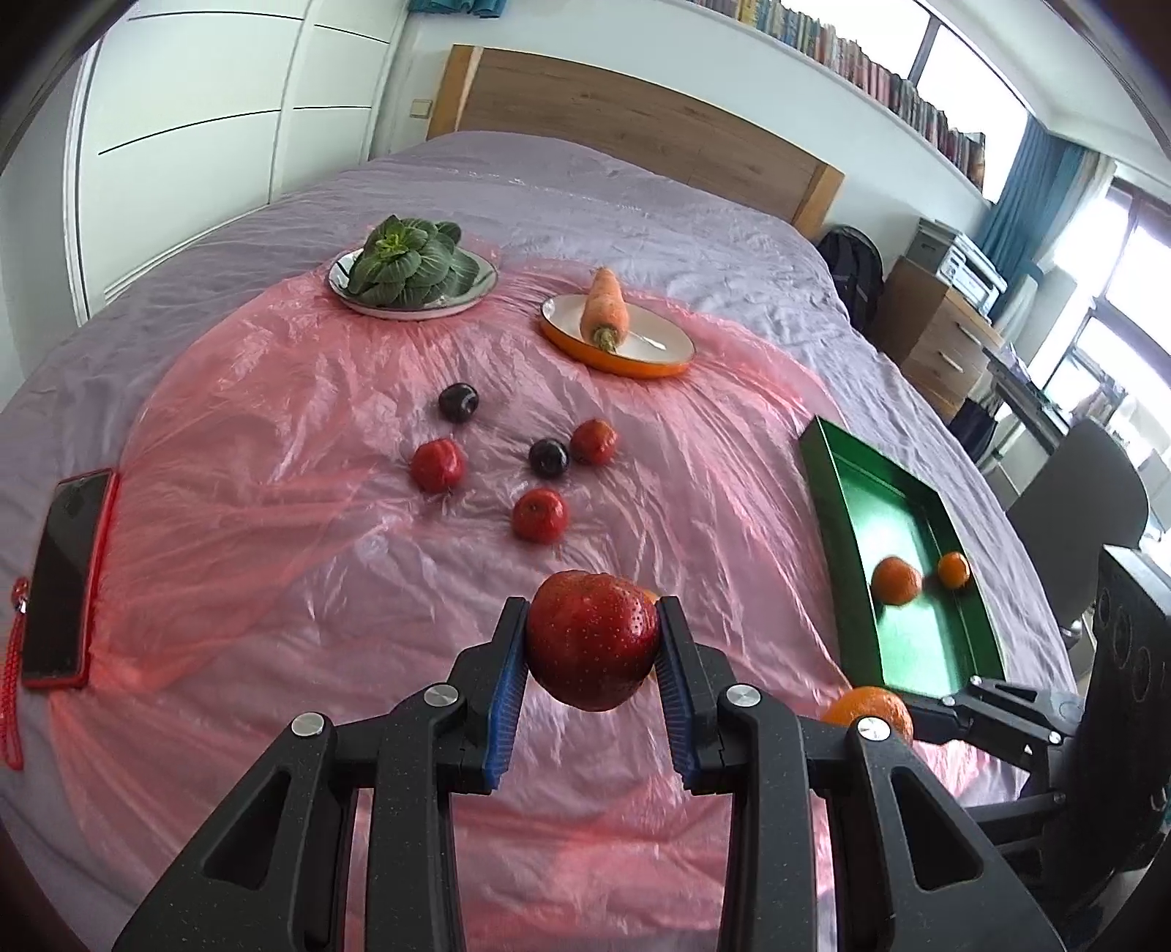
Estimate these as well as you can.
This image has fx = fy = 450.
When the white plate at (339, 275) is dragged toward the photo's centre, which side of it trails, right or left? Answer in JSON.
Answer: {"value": "left"}
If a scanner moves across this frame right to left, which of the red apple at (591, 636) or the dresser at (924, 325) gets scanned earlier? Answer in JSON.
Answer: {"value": "the dresser"}
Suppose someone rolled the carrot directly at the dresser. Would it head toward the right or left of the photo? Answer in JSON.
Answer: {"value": "right"}
